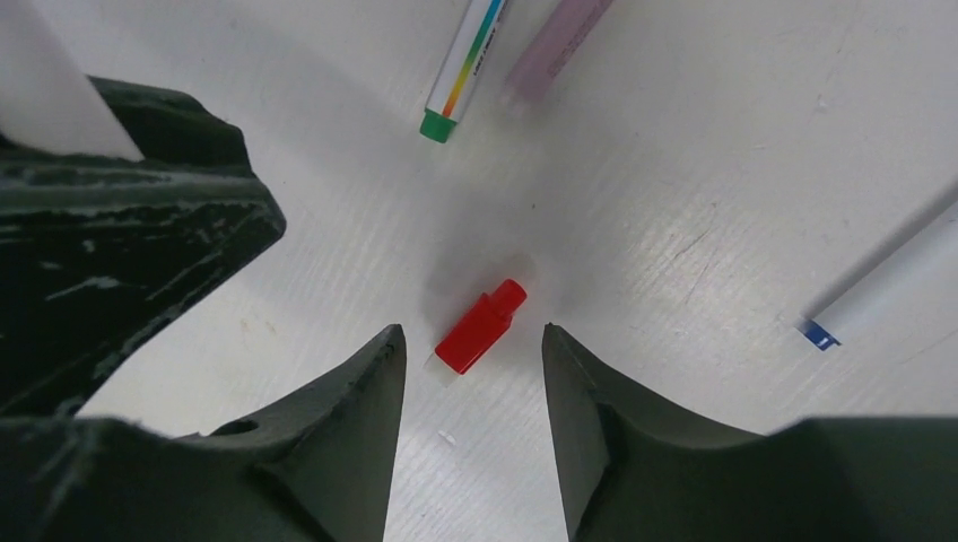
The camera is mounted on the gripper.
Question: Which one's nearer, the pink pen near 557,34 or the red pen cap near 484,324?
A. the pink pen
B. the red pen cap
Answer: A

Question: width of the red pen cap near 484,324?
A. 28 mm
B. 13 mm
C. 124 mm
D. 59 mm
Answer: B

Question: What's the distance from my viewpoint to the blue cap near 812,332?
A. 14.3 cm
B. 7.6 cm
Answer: A

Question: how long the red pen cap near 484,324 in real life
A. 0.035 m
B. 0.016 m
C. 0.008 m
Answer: A

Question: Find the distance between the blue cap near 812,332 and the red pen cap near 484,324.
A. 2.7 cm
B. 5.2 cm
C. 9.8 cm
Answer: C

